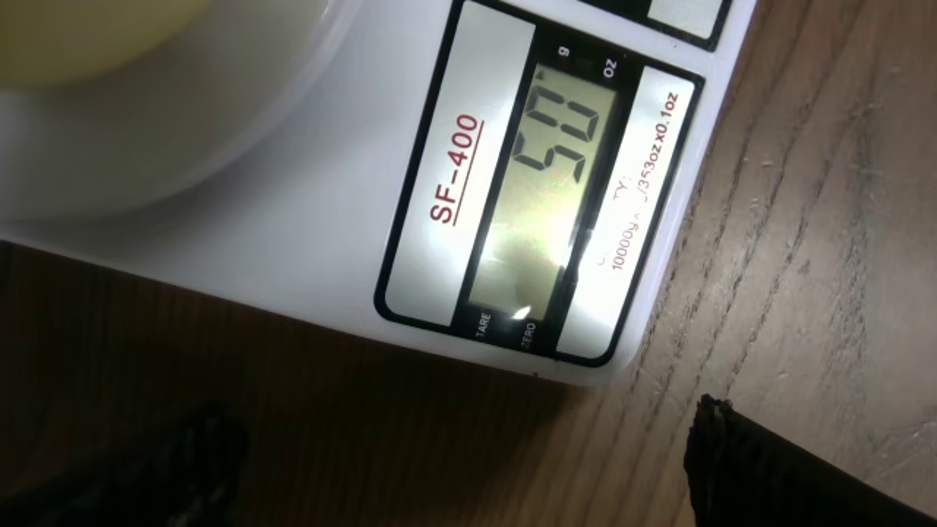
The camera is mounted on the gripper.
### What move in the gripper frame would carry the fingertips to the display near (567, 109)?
2.1 centimetres right, 5.8 centimetres up, 3.3 centimetres forward

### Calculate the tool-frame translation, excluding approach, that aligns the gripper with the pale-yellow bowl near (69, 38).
6.2 centimetres left, 7.2 centimetres up

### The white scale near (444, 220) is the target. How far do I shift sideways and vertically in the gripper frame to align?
0.5 centimetres left, 3.7 centimetres up

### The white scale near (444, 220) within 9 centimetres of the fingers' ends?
yes

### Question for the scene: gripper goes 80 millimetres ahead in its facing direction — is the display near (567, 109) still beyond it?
no

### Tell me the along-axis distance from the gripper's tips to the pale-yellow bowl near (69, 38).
roughly 1.1 centimetres

